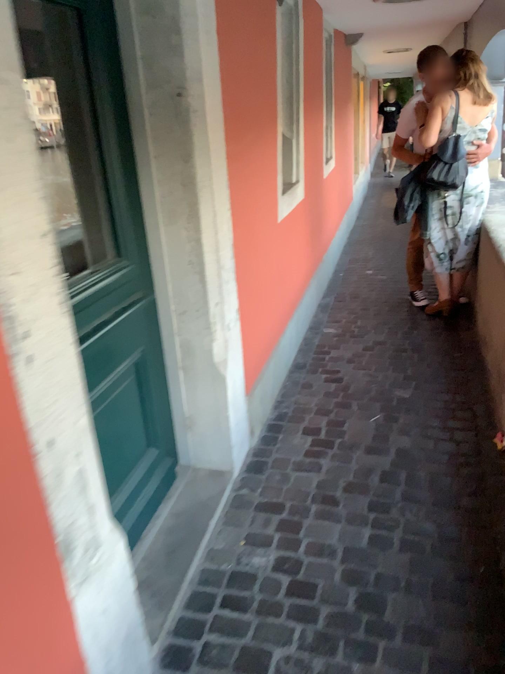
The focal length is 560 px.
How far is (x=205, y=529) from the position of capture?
1980 millimetres

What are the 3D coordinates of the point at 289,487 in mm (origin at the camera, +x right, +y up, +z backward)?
(149, -619, -2215)

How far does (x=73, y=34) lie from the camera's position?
1646 millimetres

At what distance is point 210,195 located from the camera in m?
1.97

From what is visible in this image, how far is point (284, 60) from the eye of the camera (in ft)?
9.71

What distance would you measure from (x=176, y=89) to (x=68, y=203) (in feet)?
2.25

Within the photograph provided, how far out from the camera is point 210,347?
2115mm

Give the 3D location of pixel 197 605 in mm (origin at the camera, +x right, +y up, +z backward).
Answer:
(-162, -825, -1684)

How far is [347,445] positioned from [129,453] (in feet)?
3.33

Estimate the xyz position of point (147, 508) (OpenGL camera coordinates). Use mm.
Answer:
(-368, -632, -1992)

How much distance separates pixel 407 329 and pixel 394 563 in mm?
2127

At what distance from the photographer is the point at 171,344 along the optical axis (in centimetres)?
214

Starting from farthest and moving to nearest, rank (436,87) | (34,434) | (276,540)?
1. (436,87)
2. (276,540)
3. (34,434)

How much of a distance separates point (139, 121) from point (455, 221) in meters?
2.49

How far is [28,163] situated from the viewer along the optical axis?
969 mm

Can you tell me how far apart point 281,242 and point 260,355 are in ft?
2.42

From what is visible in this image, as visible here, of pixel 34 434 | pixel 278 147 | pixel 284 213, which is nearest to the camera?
pixel 34 434

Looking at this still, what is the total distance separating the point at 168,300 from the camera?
2.07 metres

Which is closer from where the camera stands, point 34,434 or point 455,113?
point 34,434

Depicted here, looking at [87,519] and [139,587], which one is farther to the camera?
[139,587]

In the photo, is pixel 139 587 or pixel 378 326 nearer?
pixel 139 587

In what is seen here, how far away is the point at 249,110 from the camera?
2350mm

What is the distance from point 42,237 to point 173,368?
3.93 ft
